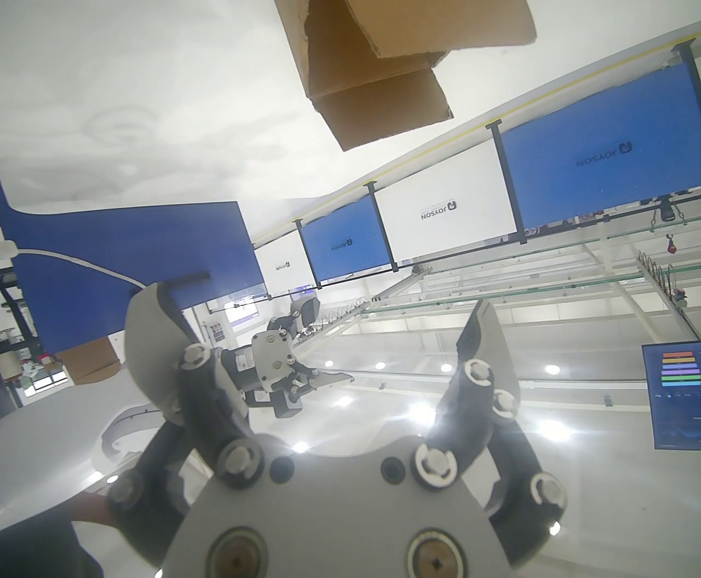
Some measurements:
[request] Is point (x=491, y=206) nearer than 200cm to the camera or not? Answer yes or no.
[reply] No.
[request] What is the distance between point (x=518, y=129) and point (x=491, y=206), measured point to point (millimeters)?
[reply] 722mm.
